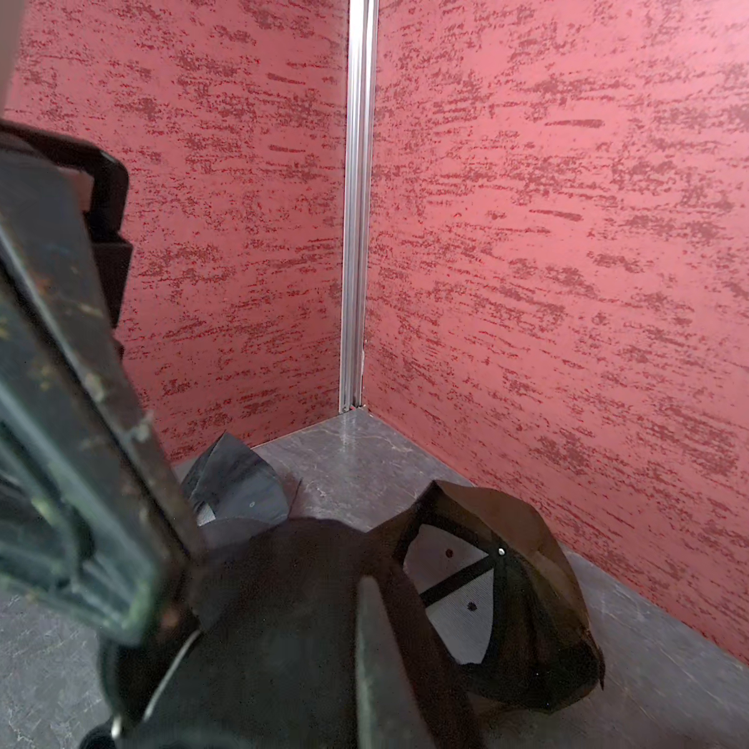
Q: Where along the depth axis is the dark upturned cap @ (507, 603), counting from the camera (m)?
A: 0.45
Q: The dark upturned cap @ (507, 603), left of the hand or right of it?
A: right
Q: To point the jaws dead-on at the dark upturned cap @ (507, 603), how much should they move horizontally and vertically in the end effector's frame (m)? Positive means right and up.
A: [0.16, -0.33]
